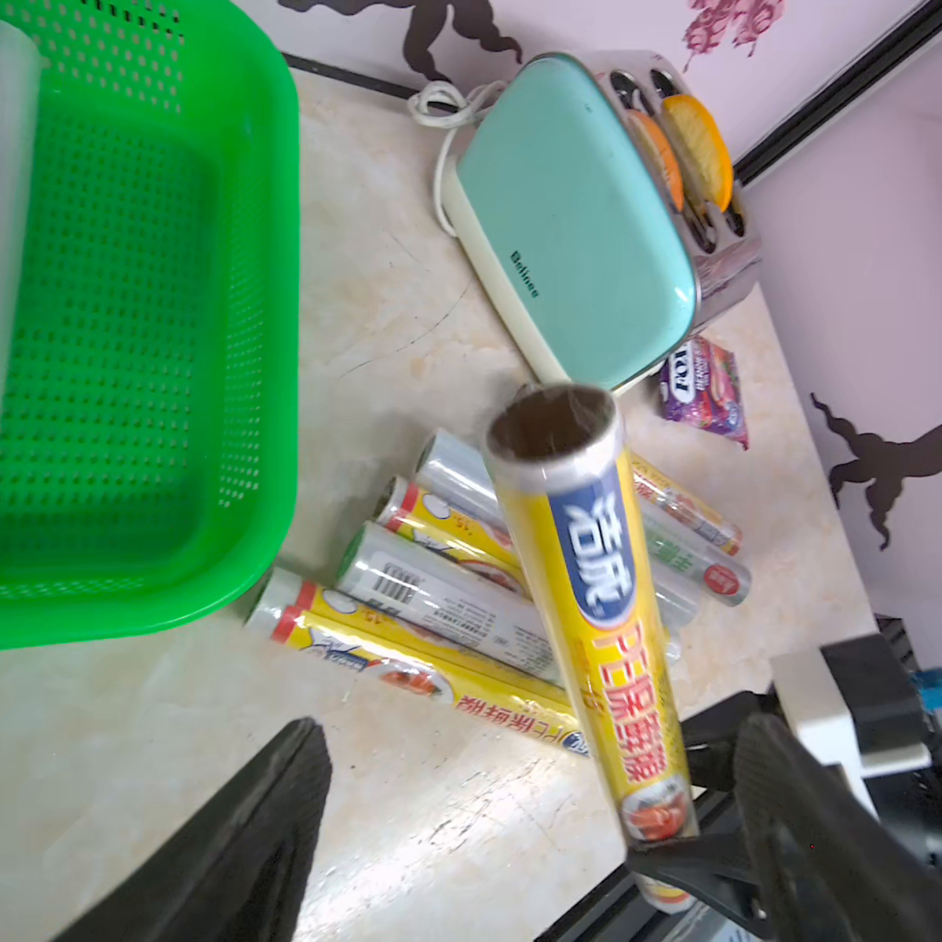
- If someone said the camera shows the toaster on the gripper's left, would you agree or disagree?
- disagree
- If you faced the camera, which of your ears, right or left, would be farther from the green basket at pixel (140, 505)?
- left
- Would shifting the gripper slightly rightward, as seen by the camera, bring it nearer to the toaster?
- yes
